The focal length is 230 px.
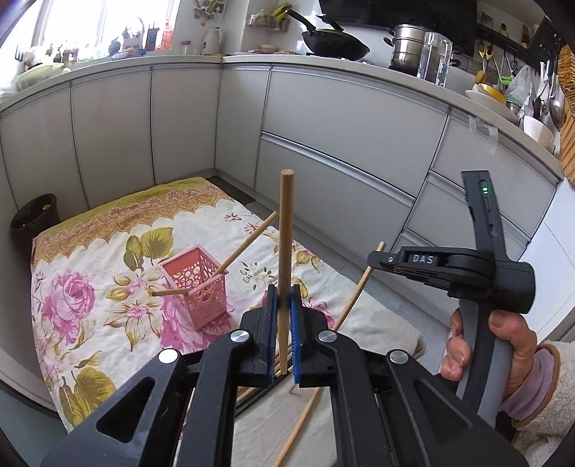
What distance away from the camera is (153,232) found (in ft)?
1.57

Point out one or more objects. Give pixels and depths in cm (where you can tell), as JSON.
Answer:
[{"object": "floral cloth", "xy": [99, 260], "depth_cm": 36.8}, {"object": "upright chopstick", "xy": [285, 253], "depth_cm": 11.5}, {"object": "pink holder", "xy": [192, 286]}]

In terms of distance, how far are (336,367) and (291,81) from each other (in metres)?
0.96

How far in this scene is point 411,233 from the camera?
0.71 meters

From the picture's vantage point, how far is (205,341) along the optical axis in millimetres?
311

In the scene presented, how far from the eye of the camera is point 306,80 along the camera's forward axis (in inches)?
28.87

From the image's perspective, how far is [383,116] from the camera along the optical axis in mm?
618

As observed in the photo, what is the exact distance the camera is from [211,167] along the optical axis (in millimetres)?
1347

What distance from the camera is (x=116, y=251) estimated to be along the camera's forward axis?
402 mm

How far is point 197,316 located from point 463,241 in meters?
0.76

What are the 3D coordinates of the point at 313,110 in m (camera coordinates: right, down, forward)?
(0.100, -0.463, 0.774)

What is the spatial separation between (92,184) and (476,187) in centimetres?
127.5

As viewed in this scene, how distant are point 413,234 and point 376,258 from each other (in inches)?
22.38

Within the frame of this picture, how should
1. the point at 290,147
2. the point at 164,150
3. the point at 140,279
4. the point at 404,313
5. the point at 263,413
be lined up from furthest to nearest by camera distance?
the point at 164,150 > the point at 290,147 > the point at 404,313 > the point at 140,279 > the point at 263,413

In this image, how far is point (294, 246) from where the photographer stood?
1.718 ft

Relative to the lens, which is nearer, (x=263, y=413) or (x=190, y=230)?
(x=263, y=413)

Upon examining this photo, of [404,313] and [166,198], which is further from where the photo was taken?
[404,313]

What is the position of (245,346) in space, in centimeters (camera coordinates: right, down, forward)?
(-1.4, 3.9, 7.1)
